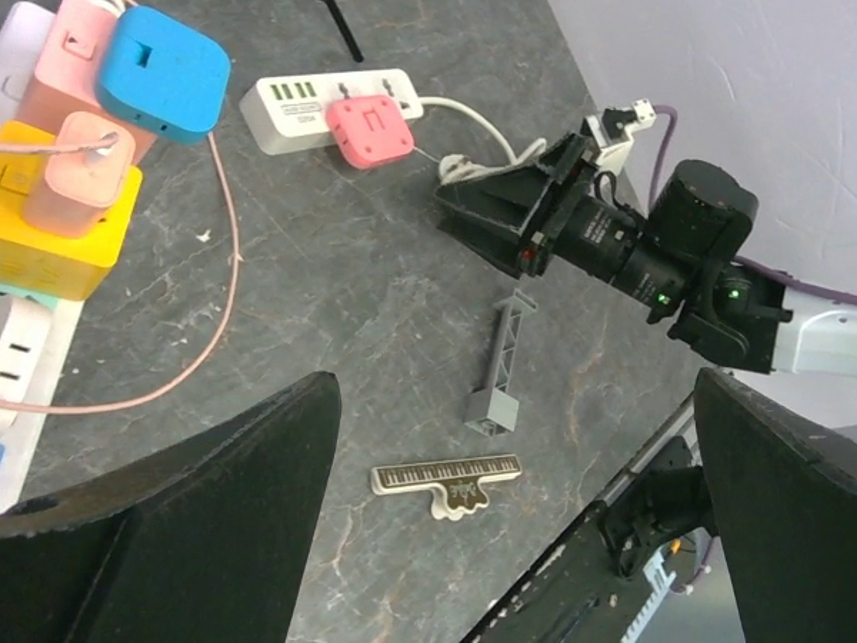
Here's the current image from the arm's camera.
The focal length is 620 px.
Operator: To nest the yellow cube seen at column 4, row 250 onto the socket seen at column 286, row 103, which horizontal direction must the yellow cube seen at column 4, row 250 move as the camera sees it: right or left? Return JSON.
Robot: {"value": "right"}
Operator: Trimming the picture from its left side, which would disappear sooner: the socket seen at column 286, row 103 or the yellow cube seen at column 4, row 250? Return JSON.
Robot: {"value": "the yellow cube"}
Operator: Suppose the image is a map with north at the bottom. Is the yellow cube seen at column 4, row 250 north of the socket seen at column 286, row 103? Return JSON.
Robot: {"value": "yes"}
